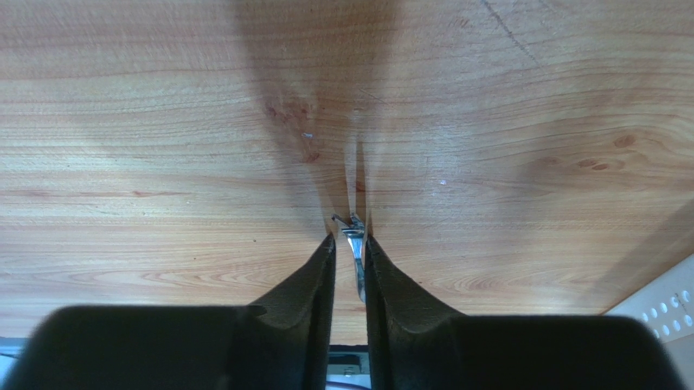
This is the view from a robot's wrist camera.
[INFO] point [566, 172] compared to point [476, 50], nearer: point [476, 50]
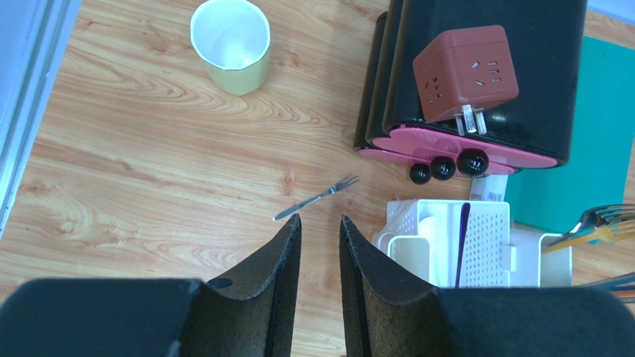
[INFO] point [200, 316] compared to point [166, 38], nearer: point [200, 316]
